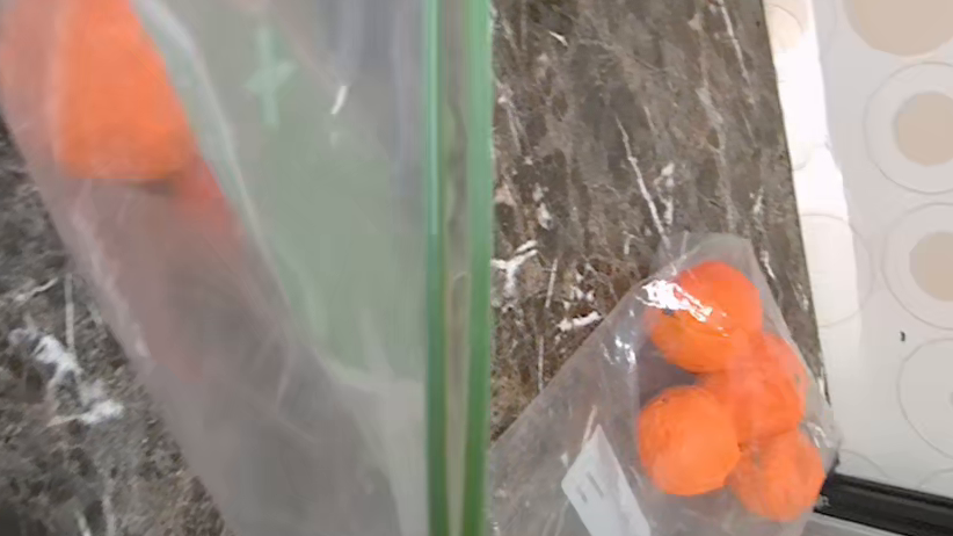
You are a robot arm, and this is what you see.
<question>Does the orange at (690, 444) stretch wider than 10 centimeters?
A: No B: Yes</question>
<answer>A: No</answer>
